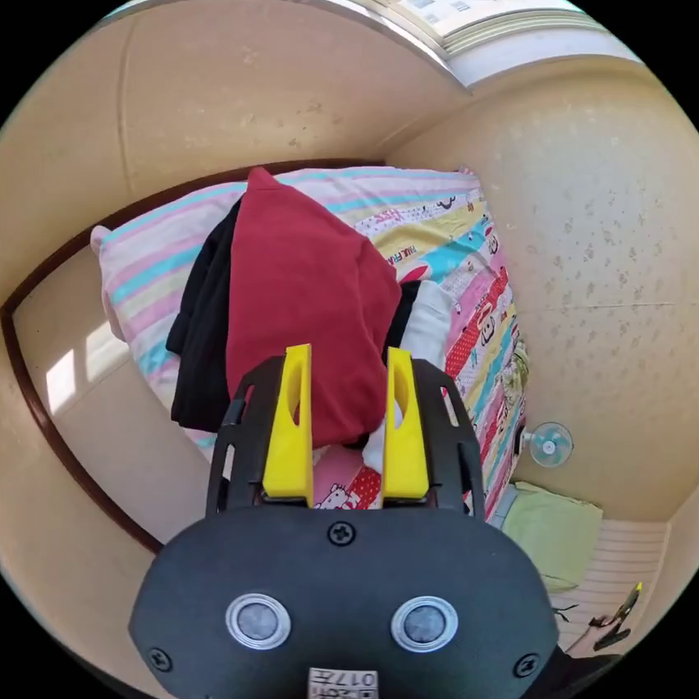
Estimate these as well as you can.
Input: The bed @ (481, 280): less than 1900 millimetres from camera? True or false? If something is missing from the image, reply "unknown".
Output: true
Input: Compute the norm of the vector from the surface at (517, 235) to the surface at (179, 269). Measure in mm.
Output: My estimate is 1489 millimetres.
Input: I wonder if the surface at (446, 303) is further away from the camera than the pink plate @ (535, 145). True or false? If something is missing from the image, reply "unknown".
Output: unknown
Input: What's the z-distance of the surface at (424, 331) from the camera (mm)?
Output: 362 millimetres from the camera.
